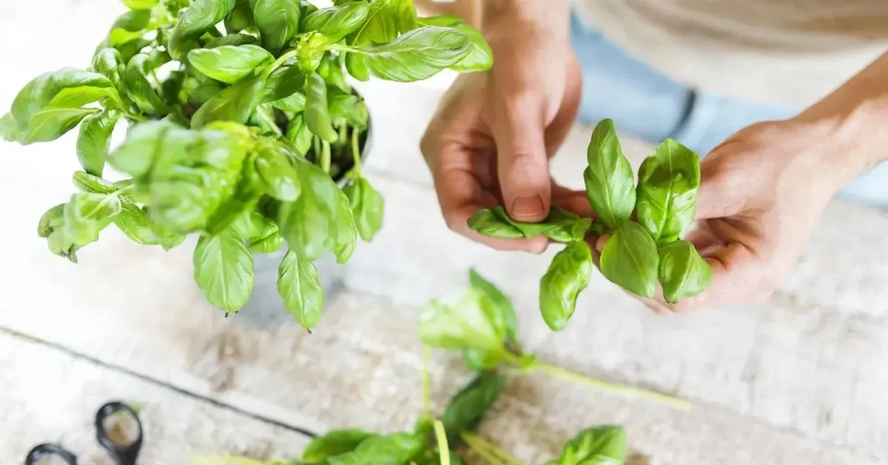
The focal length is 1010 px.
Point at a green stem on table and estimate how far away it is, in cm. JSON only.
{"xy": [610, 385], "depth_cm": 63.0}
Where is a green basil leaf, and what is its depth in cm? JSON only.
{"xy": [416, 53], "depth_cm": 40.6}
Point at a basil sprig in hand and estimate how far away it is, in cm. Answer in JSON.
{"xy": [625, 226], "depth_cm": 44.1}
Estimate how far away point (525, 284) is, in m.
0.68
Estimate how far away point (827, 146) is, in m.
0.54
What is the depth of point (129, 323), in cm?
65.4
